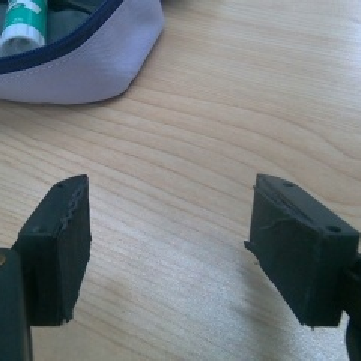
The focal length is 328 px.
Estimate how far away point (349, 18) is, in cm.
19.5
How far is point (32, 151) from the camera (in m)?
0.17
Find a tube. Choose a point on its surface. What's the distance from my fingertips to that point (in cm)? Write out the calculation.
Where the fingertips would meet: at (169, 199), depth ≈ 11.2 cm
Tube: at (23, 23), depth ≈ 18.3 cm
Ahead = object depth − fingertip depth = 18.3 − 11.2 = 7.1 cm
Right of the fingertips ≈ -7.7 cm
Down from the fingertips ≈ -9.5 cm
Total distance = √(ahead² + right² + down²) = √(7.1² + (-7.7)² + (-9.5)²) = 14.1 cm
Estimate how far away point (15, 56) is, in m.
0.15
